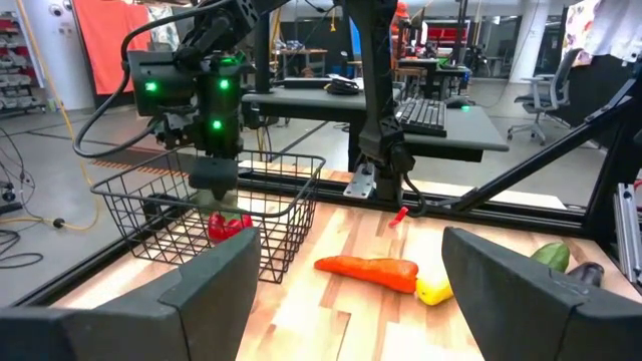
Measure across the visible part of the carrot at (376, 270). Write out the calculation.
True span ≈ 13.5 cm
Endpoints: (320, 259), (416, 278)
Apparent span = √((416 - 320)² + (278 - 259)²) = 98 px
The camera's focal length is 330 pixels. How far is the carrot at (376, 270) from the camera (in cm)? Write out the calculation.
Distance = focal length × true span / apparent span = 330 × 13.5 / 98 = 45.5 cm
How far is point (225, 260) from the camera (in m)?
0.079
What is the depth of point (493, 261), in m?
0.080
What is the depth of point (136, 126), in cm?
454.1
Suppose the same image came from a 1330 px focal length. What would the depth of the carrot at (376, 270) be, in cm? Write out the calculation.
Distance = focal length × true span / apparent span = 1330 × 13.5 / 98 = 183.2 cm
